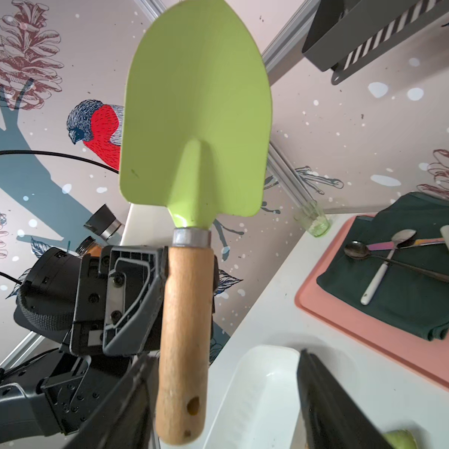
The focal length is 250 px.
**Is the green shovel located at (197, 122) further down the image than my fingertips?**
Nope

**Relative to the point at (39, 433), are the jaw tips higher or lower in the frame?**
Higher

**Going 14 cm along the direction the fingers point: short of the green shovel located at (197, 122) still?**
Nope

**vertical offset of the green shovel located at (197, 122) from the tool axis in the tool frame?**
Up by 7.5 cm

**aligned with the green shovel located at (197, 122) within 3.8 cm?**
Nope

